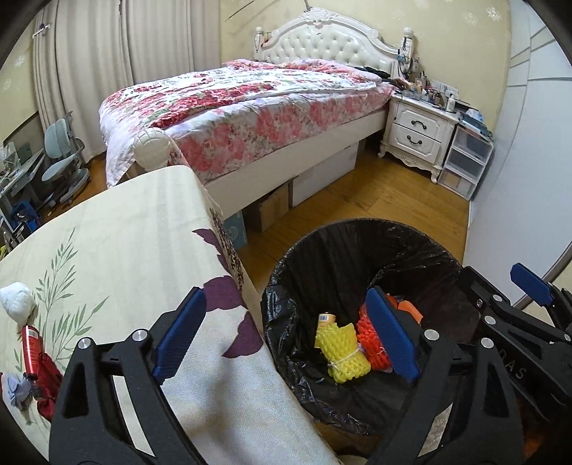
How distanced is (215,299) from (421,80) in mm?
2075

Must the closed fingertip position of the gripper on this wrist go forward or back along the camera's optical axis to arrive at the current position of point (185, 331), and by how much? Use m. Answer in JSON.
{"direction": "back", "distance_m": 0.043}

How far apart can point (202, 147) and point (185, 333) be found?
1.837 feet

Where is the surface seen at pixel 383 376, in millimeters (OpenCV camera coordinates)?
(116, 175, 205)

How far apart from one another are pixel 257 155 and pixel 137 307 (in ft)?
2.186

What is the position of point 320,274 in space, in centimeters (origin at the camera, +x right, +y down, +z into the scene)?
(4.3, 5.6, 27.8)

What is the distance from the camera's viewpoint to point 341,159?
1.287 meters

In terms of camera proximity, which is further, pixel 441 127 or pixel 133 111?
pixel 441 127

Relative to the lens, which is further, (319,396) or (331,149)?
(331,149)

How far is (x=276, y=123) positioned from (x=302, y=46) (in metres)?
1.920

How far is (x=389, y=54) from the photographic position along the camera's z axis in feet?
4.289

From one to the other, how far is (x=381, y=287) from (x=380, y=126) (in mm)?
1563

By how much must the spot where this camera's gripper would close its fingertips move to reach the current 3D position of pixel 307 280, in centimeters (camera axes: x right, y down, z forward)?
(2.5, 2.7, 13.8)

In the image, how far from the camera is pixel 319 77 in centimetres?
99.6

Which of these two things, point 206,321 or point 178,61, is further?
point 178,61

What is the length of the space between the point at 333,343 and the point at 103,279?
24.0cm

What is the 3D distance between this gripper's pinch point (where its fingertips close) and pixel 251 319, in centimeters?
3.8

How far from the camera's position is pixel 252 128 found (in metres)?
0.639

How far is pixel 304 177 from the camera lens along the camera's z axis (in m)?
1.100

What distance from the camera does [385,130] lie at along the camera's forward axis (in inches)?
58.46

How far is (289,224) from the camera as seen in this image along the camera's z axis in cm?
110.6

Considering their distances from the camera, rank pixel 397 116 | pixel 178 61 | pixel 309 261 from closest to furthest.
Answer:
pixel 309 261 < pixel 397 116 < pixel 178 61

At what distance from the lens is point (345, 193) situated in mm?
1296

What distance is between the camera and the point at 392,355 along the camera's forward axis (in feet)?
0.251

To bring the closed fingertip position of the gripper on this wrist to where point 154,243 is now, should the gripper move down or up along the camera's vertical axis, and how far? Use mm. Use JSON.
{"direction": "up", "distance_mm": 24}

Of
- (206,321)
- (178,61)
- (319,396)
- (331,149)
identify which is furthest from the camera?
(178,61)

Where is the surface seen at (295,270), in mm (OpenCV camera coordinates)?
(10, 47, 258)
